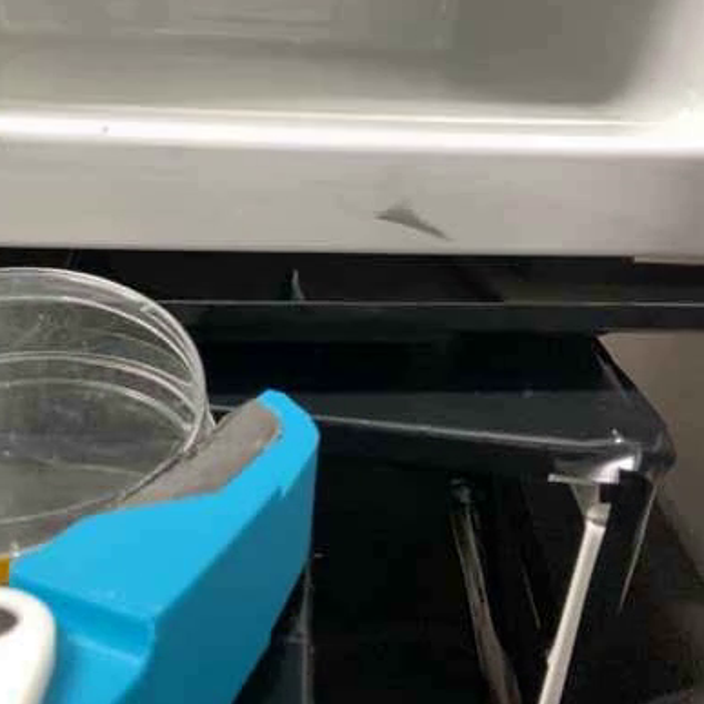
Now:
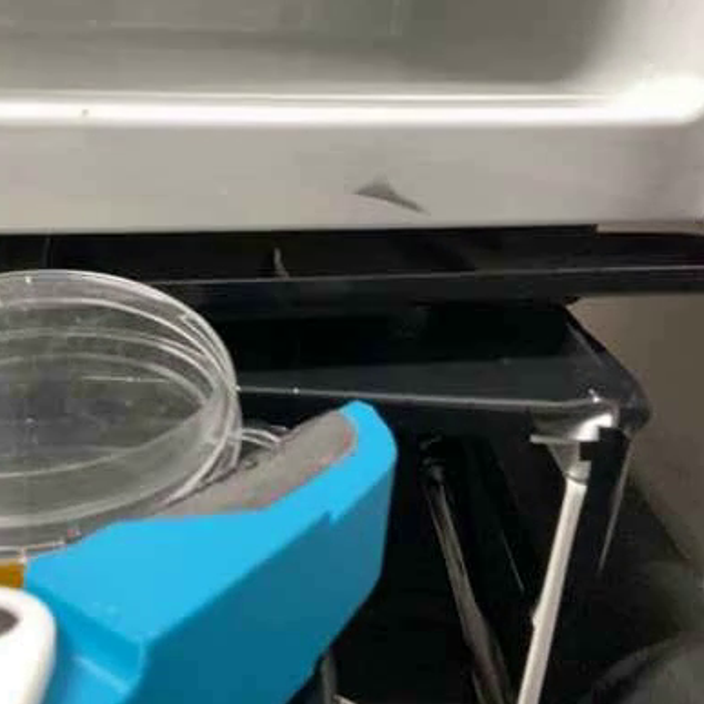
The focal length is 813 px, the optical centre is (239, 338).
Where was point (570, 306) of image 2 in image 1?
[602, 340]
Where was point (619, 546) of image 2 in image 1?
[646, 586]
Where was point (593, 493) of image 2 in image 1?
[612, 536]
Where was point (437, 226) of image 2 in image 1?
[462, 253]
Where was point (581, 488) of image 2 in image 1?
[599, 530]
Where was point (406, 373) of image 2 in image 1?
[423, 403]
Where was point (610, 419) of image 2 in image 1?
[632, 461]
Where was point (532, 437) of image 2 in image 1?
[550, 476]
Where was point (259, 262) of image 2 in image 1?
[279, 284]
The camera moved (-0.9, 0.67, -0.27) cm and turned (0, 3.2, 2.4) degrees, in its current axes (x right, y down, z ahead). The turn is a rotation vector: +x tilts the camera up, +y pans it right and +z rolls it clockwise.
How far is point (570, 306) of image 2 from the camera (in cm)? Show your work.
Same point in image 1: (602, 340)
Lens distortion: small
Corrected for the turn = (602, 340) rotated by (0, -3.2, -2.4) degrees = (549, 326)
Disparity in x = 549 - 570 = -21 px
Pixels from centre = 549 - 239 = 310 px
Depth = (focal length * move right - pixels from centre * move ahead) / disparity = (813 * (-0.9) - 310 * (-0.27)) / (-21) = (-731.7 - (-83.7)) / (-21) = -648 / (-21) = 30.9 cm
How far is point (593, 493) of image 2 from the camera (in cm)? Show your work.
Same point in image 1: (612, 536)
Lens distortion: small
Corrected for the turn = (612, 536) rotated by (0, -3.2, -2.4) degrees = (566, 517)
Disparity in x = 566 - 593 = -27 px
Pixels from centre = 566 - 239 = 327 px
Depth = (focal length * move right - pixels from centre * move ahead) / disparity = (813 * (-0.9) - 327 * (-0.27)) / (-27) = (-731.7 - (-88.29)) / (-27) = -643.41 / (-27) = 23.8 cm
